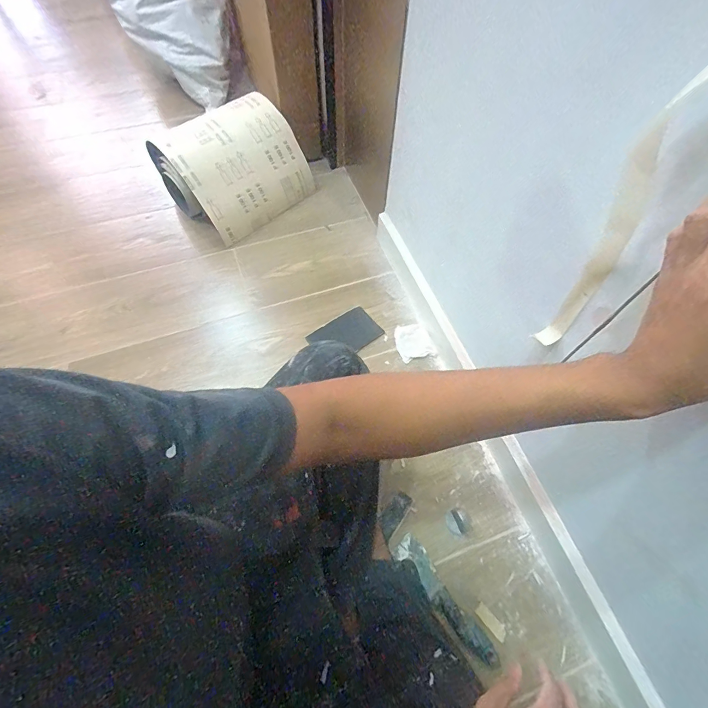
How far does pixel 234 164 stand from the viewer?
1.187 metres

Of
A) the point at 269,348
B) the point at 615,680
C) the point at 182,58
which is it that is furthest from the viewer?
the point at 182,58

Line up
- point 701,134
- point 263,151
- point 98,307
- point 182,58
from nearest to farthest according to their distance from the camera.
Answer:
point 701,134
point 98,307
point 263,151
point 182,58

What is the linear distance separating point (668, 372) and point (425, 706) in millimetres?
488

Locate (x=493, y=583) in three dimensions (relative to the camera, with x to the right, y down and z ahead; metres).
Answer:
(0.256, 0.421, 0.697)

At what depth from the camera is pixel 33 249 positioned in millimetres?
1183

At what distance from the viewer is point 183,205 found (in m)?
1.207

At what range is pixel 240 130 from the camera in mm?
1223

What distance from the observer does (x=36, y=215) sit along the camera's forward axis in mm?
1287

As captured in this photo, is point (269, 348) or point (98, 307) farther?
point (98, 307)

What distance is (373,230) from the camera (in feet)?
3.859

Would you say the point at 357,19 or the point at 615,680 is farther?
the point at 357,19

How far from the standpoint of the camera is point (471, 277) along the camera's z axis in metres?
1.067

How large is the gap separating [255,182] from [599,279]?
3.476ft

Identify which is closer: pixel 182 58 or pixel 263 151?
pixel 263 151

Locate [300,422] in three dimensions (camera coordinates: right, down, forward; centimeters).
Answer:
(-4.5, 5.8, 32.1)

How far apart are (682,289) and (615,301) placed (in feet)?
0.488

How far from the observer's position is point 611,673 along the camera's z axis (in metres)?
0.645

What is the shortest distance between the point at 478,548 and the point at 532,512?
0.136m

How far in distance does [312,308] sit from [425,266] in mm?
353

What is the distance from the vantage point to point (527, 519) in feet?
2.480

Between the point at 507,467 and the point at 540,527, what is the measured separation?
122 millimetres

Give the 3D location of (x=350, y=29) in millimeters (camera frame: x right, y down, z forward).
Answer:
(-9, -926, 1087)
